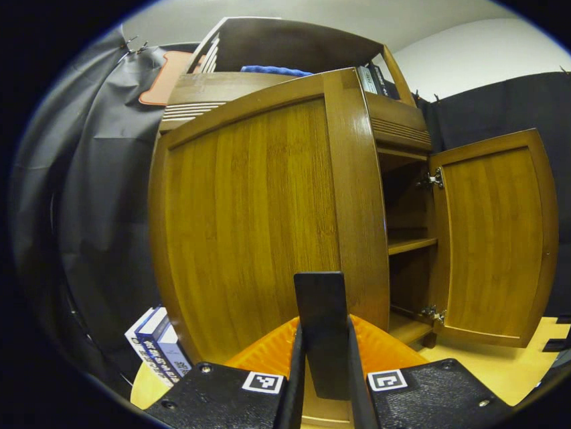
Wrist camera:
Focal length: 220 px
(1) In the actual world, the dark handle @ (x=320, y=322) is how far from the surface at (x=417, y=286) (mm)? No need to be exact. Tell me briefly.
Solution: Straight line: 485 mm.
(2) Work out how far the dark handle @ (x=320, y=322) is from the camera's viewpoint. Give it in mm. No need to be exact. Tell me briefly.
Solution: Somewhere near 104 mm.
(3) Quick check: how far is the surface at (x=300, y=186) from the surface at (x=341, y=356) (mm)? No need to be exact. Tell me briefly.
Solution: Around 132 mm.
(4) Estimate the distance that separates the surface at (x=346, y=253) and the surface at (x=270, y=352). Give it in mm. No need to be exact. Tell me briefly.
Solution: That's roughly 88 mm.
